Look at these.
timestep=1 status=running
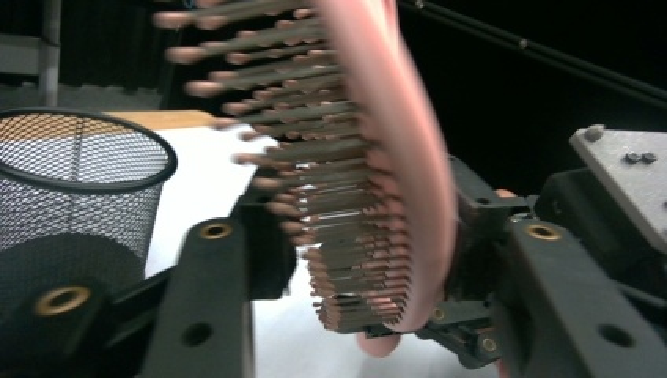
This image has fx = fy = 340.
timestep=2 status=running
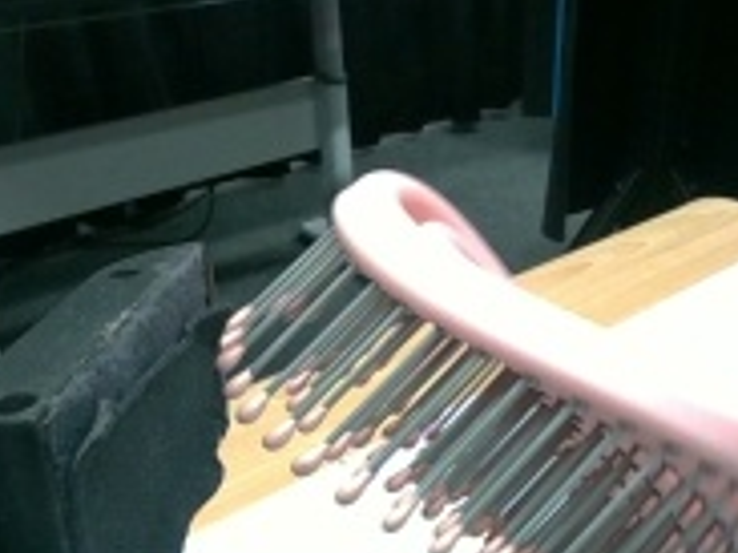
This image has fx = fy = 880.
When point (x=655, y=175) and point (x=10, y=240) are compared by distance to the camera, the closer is point (x=655, y=175).
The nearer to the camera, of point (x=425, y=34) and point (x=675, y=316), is point (x=675, y=316).
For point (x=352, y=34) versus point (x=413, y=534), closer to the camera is point (x=413, y=534).
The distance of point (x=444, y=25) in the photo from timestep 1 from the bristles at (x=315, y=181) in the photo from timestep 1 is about 45.0 in.
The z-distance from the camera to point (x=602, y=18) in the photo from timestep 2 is 55.3 in.
